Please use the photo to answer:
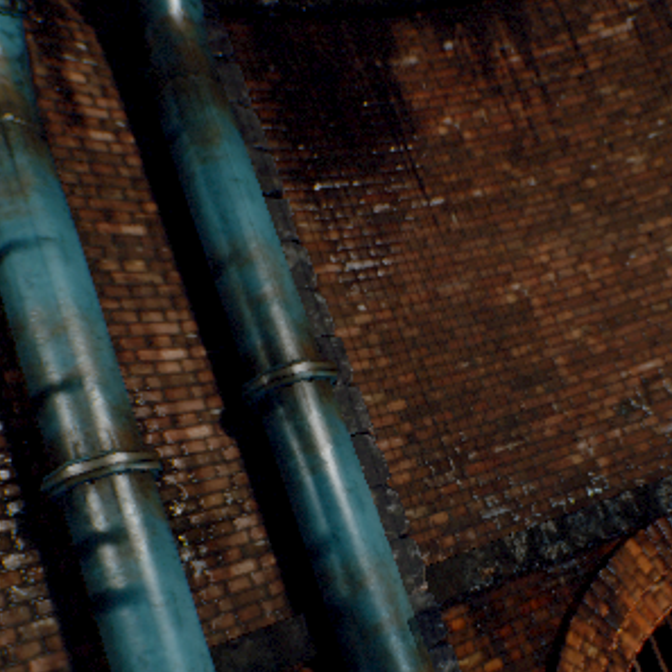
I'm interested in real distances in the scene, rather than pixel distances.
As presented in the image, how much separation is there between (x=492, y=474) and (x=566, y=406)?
36.8 inches

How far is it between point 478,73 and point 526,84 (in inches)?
17.8

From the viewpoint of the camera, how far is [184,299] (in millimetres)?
5170

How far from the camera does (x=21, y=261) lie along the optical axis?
407cm

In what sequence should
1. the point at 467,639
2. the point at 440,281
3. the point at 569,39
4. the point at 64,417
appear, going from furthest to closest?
1. the point at 569,39
2. the point at 440,281
3. the point at 467,639
4. the point at 64,417

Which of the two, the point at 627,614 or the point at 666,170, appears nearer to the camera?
the point at 627,614

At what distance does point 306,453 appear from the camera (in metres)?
4.37

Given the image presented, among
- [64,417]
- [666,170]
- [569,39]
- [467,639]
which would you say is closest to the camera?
[64,417]

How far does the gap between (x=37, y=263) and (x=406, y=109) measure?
376 cm

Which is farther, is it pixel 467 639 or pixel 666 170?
pixel 666 170

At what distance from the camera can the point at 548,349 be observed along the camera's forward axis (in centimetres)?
599

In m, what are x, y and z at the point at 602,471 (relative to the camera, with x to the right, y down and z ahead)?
(2.19, 1.12, 5.61)

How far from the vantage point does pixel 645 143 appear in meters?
6.71

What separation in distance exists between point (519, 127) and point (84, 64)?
3570 mm

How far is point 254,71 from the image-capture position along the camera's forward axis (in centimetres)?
642

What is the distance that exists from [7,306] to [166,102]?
6.31 feet

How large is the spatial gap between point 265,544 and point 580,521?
2.46 m

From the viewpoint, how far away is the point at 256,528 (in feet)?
15.1

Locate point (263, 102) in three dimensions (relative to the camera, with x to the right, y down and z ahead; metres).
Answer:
(-0.53, -1.79, 6.31)

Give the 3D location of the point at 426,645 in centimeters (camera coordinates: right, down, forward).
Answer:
(60, 205, 447)

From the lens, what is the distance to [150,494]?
3750mm

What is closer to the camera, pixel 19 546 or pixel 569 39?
pixel 19 546

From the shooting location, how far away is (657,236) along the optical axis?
642cm
